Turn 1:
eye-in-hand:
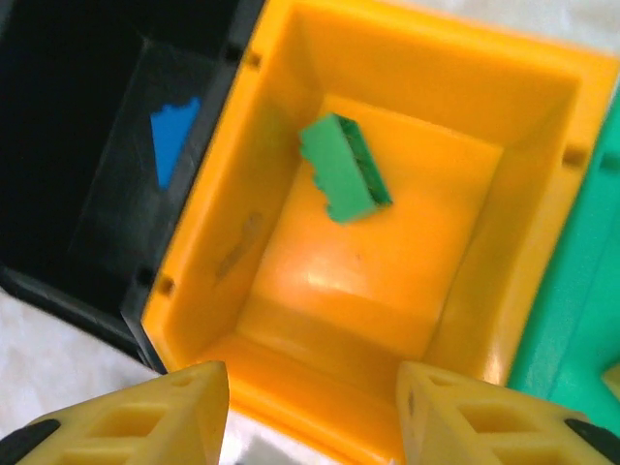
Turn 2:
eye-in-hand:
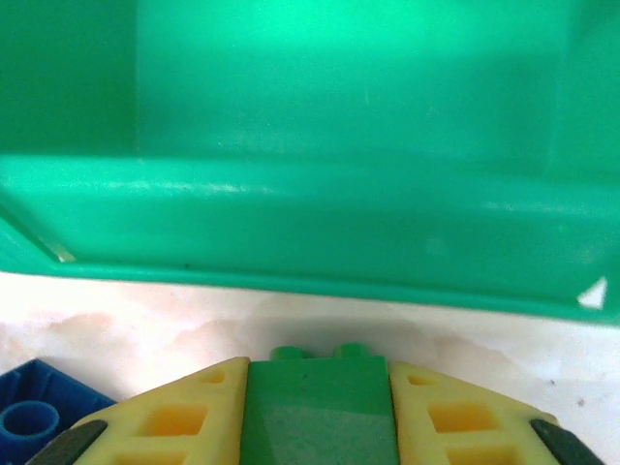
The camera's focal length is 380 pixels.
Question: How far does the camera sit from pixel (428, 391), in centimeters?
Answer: About 7.3 cm from the camera.

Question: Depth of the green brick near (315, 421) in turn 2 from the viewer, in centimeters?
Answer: That's 7.5 cm.

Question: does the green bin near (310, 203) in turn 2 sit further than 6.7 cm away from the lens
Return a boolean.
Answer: False

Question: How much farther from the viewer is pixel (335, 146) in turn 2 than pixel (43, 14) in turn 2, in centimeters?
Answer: Close to 2.3 cm.

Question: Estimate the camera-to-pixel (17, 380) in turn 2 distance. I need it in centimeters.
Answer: About 10.5 cm.

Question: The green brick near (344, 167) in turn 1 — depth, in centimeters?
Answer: That's 17.4 cm.

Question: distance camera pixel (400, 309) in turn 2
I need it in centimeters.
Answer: About 9.5 cm.

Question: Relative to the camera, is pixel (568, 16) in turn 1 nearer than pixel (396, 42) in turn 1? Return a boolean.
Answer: False

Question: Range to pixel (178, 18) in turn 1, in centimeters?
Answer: 19.0 cm or so.

